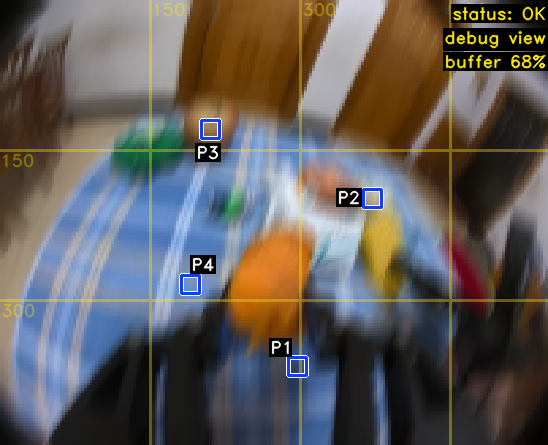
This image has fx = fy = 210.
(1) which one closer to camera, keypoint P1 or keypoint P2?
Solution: Keypoint P1 is closest.
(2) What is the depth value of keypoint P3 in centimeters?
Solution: 21.4 cm or so.
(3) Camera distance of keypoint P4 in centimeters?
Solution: It's about 14.6 cm away.
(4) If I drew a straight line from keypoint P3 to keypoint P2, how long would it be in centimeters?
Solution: Close to 19.9 cm.
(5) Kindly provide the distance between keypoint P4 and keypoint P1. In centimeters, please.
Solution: I get 10.0 cm.
